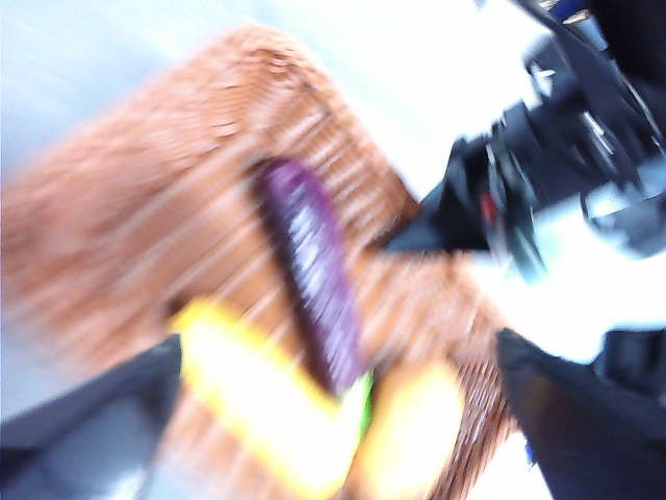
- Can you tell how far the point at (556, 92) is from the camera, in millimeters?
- Estimated at 248 mm.
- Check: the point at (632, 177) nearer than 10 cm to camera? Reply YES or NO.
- NO
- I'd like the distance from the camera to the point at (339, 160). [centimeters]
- 32.9 cm from the camera.
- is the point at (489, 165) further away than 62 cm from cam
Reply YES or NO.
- NO
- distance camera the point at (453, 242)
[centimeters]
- About 27.9 cm.
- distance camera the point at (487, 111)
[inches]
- Roughly 23.6 in from the viewpoint.
